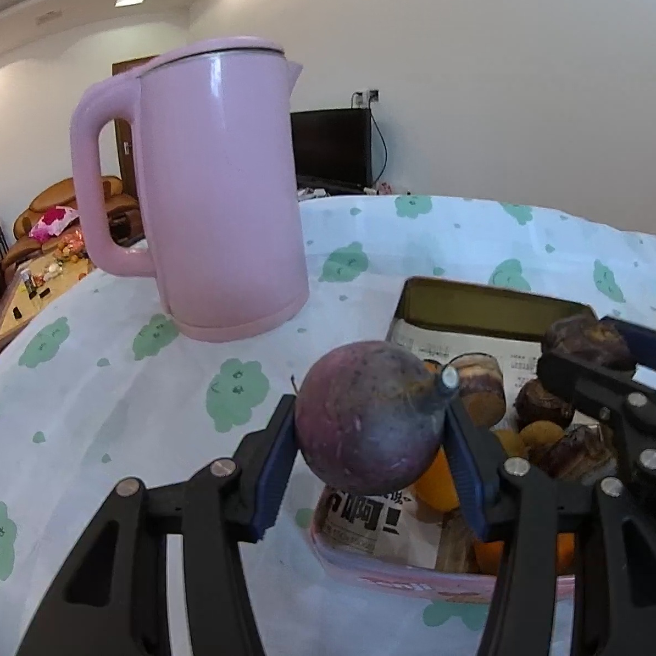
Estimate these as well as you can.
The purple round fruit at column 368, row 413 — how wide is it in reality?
About 45 millimeters
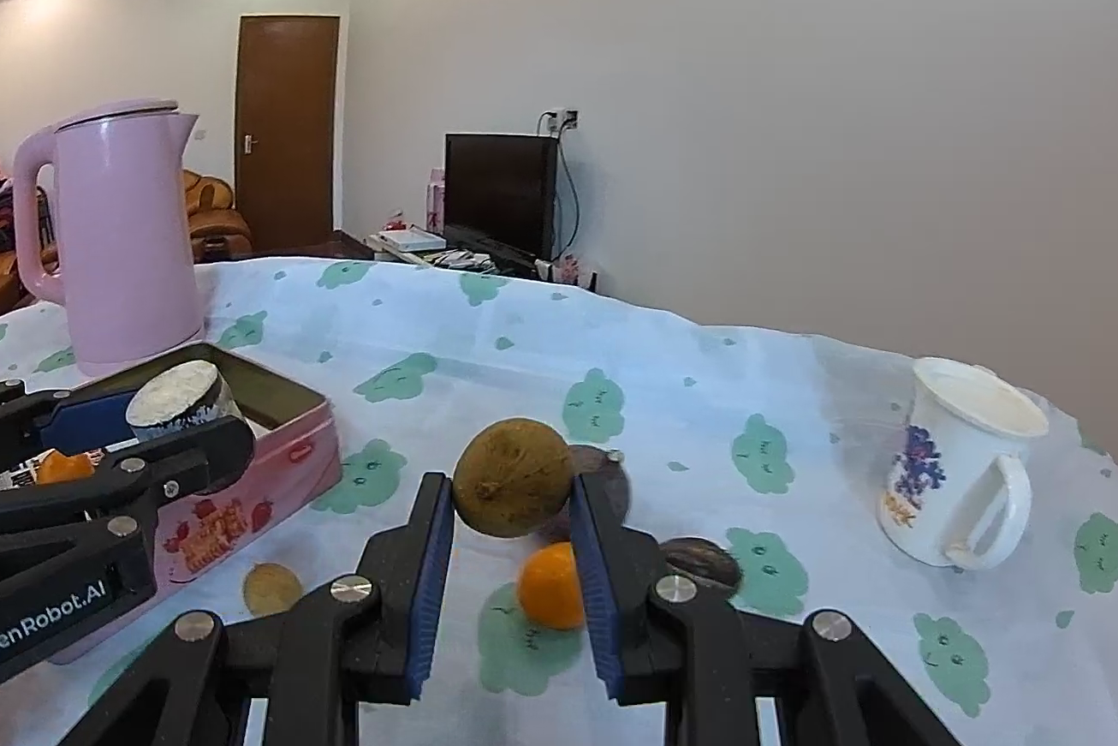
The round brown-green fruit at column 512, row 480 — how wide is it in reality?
About 25 millimeters
